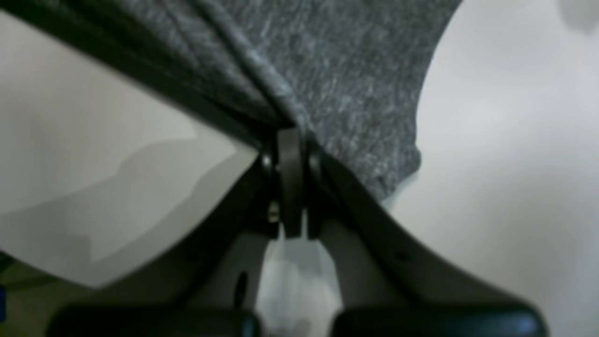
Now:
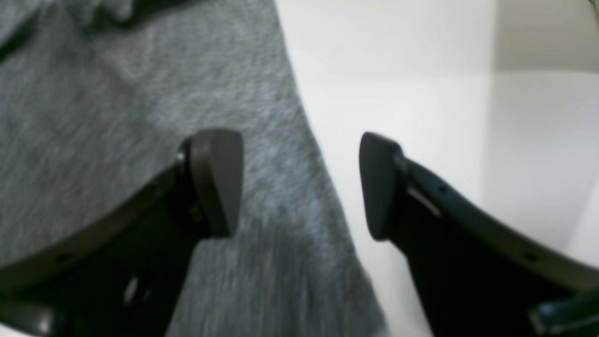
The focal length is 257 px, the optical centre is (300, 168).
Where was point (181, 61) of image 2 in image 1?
out of view
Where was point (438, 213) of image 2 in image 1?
on the gripper
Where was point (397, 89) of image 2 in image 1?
out of view
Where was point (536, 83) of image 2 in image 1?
out of view
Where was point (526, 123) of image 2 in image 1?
out of view
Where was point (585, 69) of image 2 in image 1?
out of view
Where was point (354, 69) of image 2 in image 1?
out of view
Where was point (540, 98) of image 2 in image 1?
out of view
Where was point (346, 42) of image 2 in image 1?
out of view
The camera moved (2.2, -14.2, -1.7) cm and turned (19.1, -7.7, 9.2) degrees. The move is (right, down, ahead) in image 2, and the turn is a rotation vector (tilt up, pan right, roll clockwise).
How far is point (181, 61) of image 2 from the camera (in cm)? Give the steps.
Same point in image 1: out of view, so can't triangulate
Depth by eye ≈ 18.6 cm
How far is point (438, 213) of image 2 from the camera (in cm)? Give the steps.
Same point in image 1: it moves with the camera, so can't triangulate
Depth by eye ≈ 6.8 cm
